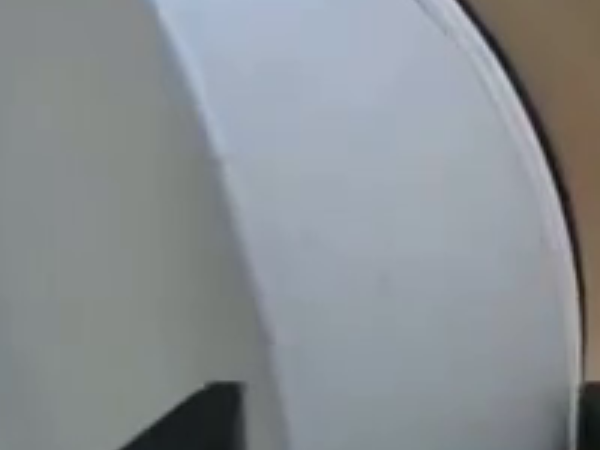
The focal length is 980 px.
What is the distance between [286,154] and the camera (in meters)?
0.093

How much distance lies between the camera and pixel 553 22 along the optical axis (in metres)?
0.212

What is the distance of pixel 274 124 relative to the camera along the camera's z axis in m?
0.093

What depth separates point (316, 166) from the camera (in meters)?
0.095

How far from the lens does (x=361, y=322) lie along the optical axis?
9.4cm

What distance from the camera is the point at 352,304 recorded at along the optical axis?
0.094 metres

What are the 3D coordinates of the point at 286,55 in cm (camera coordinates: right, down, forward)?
(-0.1, -1.7, 9.8)

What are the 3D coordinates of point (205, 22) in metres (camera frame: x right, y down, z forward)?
(-0.009, -0.019, 0.092)

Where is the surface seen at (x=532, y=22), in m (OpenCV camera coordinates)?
(0.051, -0.044, 0.213)

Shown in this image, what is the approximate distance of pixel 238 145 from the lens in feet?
0.293

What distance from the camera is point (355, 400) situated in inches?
3.64

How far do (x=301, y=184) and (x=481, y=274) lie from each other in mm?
26

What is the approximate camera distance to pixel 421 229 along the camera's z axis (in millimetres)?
102

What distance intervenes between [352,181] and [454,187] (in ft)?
0.051
